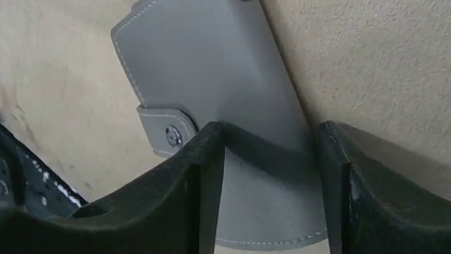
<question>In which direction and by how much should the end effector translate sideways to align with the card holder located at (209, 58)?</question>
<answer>From here, 22 millimetres left.</answer>
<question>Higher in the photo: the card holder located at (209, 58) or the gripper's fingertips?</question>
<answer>The card holder located at (209, 58) is higher in the photo.</answer>
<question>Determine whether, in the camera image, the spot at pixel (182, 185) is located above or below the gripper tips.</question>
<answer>The spot at pixel (182, 185) appears below the gripper tips in the camera image.</answer>
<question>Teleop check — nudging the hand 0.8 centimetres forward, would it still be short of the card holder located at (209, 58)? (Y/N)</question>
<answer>Y.</answer>
